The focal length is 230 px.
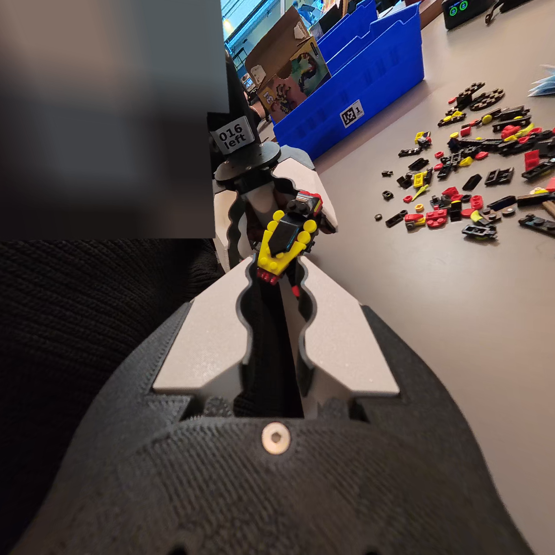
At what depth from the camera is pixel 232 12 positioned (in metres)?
4.46

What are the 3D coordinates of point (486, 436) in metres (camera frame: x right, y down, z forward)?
(0.108, 0.082, 0.121)

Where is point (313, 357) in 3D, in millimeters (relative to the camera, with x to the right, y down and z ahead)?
(11, 25, 72)

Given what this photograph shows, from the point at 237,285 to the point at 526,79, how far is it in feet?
1.34

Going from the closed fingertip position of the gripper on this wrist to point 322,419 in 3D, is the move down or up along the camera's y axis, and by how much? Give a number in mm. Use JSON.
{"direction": "down", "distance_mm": 49}

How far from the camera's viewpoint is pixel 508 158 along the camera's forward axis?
0.22 metres

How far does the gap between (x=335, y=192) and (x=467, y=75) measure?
0.25 metres

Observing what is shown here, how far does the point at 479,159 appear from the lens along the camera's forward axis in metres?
0.23

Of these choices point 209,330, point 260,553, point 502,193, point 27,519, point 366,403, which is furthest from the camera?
point 502,193

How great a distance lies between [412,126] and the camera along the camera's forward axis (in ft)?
1.15

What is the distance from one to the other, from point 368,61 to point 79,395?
0.57m

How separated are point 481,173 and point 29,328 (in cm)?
36.9

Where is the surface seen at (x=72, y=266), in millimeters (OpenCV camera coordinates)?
(-137, -7, 156)

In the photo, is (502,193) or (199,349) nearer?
(199,349)

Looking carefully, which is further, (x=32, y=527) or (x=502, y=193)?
(x=502, y=193)

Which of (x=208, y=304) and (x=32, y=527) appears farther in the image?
(x=208, y=304)

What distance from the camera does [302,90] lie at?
19.28 inches

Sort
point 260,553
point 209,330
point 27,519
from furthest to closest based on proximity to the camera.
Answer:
1. point 27,519
2. point 209,330
3. point 260,553

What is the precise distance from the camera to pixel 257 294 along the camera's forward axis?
238 millimetres

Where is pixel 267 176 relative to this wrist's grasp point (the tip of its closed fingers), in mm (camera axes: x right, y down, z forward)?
(-10, -84, 75)

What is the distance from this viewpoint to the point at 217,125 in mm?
221

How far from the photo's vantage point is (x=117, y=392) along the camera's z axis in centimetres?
6.2

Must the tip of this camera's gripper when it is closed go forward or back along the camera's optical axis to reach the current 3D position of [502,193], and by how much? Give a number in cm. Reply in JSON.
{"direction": "forward", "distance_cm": 4.6}

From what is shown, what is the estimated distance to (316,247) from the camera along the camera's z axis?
311mm

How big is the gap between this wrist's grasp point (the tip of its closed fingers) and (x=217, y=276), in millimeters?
111

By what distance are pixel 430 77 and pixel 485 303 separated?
1.551ft

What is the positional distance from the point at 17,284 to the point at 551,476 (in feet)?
0.92
